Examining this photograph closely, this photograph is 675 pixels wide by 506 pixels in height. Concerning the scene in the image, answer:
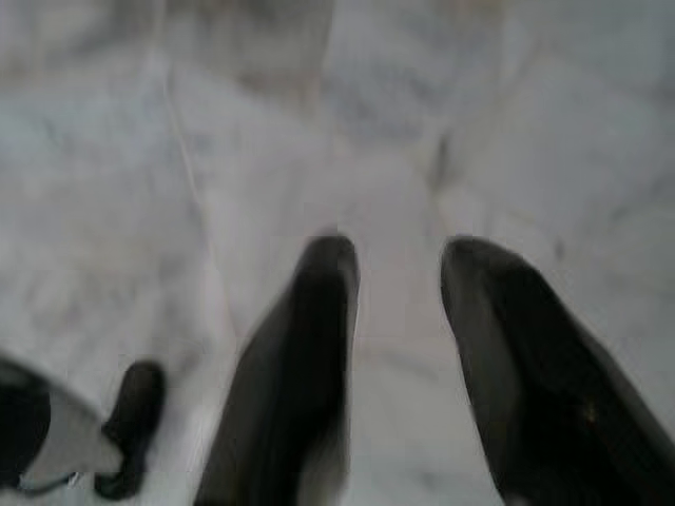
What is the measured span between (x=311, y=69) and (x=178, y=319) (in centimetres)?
53.7

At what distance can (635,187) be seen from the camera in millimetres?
846

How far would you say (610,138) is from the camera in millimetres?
857

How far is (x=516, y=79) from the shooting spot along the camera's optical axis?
34.09 inches

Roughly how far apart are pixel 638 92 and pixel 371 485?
91.7 centimetres

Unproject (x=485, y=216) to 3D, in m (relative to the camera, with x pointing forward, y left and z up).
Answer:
(0.798, -0.279, 0.059)

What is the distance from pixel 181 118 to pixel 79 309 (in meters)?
0.386

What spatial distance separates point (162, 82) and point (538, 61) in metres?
0.762

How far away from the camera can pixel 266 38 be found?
34.11 inches

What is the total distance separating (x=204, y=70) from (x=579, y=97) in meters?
0.762

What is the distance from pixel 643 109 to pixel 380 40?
1.828 ft

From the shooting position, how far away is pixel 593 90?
87.1cm

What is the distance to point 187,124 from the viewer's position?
2.639ft

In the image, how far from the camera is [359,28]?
0.869 m

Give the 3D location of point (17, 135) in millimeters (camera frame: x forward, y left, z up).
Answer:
(824, 618, 218)

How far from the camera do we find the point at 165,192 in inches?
29.82

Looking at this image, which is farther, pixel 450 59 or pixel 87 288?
pixel 450 59

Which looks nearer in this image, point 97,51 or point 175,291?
point 175,291

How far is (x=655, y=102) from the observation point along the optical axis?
34.28 inches

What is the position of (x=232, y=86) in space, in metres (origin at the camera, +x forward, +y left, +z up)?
(0.833, 0.204, 0.315)

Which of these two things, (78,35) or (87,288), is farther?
(78,35)
